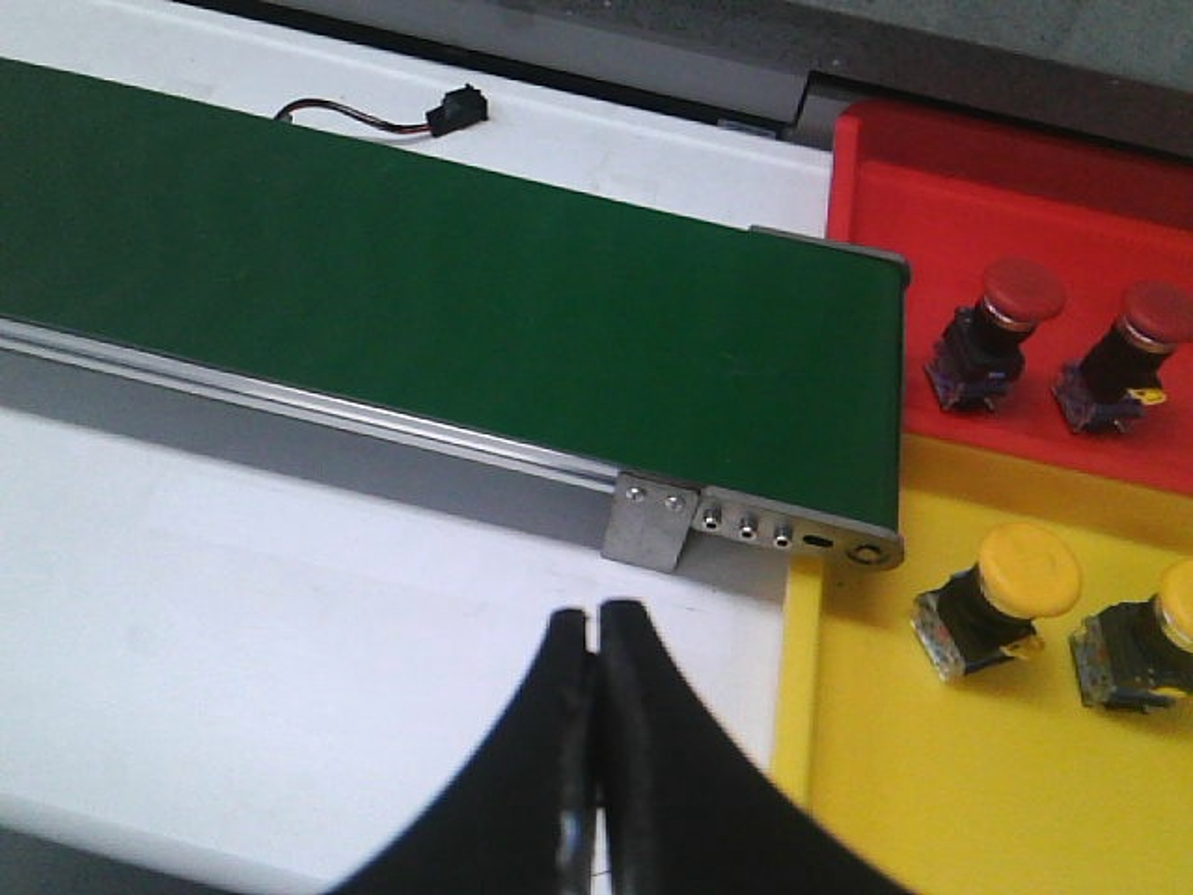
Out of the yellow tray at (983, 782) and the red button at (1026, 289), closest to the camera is the yellow tray.
